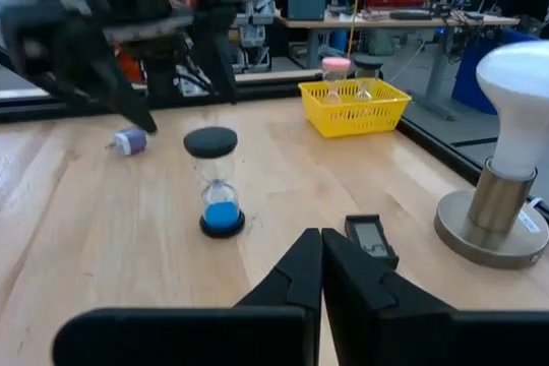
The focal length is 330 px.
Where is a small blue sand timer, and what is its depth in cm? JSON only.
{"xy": [211, 141], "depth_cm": 27.7}
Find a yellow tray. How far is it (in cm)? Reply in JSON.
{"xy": [352, 117], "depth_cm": 49.7}
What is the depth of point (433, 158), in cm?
46.7
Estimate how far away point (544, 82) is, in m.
0.212
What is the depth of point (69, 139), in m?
0.492
